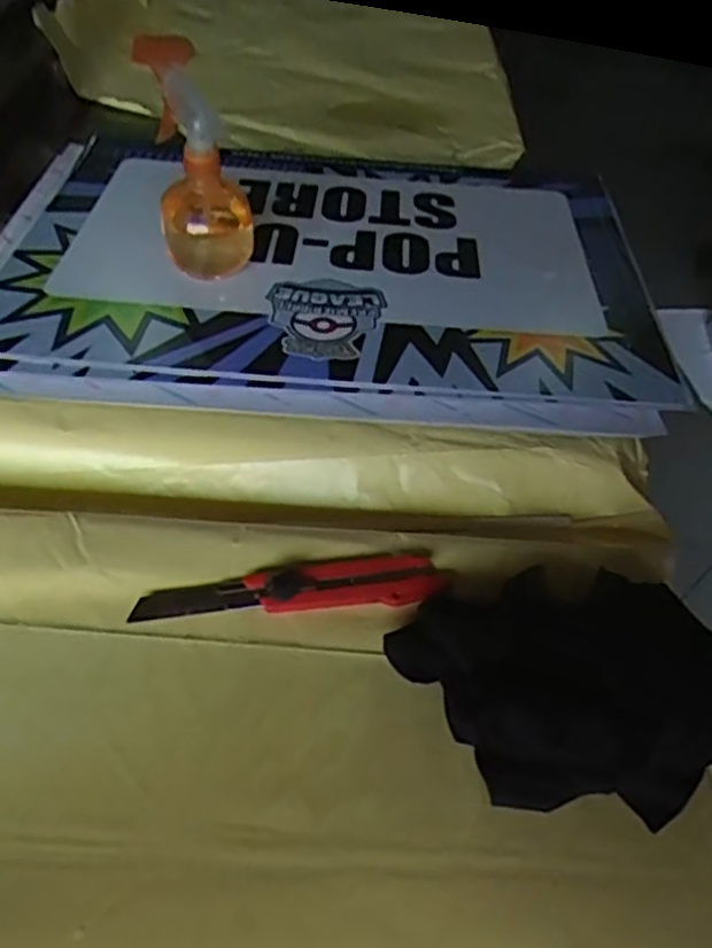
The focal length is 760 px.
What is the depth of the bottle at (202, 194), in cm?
64.6
